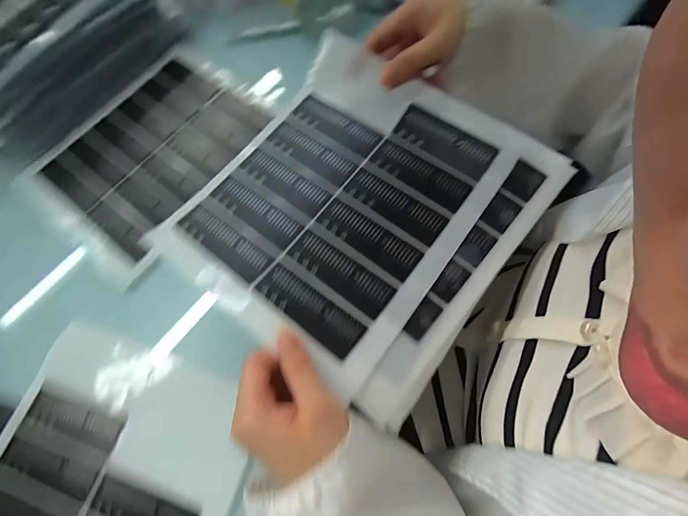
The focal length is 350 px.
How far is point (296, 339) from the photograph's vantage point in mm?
254

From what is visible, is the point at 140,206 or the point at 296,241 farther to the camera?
the point at 140,206

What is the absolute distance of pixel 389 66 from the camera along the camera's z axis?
31.1 cm

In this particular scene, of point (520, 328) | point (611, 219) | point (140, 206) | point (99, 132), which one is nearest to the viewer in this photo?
point (611, 219)

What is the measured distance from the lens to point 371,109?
0.34 m

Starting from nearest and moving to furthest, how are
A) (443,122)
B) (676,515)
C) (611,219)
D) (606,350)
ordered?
(676,515) → (606,350) → (611,219) → (443,122)

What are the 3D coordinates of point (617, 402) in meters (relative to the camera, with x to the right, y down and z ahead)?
(0.146, 0.077, 0.185)

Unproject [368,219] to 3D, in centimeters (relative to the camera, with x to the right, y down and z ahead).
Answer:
(2.1, -3.4, 30.0)

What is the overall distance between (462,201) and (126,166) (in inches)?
15.03

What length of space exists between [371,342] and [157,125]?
0.39 metres

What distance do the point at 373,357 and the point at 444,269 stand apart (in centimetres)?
9.1

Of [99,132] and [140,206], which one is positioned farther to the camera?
[99,132]

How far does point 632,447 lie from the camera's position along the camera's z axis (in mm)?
171

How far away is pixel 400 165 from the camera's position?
319 millimetres

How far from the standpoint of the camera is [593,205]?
0.28 metres

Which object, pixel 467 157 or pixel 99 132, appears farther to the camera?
pixel 99 132

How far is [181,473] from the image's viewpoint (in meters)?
0.29

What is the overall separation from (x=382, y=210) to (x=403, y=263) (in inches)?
2.05

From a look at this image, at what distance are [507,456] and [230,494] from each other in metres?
0.22

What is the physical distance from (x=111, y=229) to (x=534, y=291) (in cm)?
43.4

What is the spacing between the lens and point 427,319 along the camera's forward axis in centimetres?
27.1

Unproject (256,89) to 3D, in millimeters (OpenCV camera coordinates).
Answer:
(-281, -540, 1114)

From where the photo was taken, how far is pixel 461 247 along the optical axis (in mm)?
291
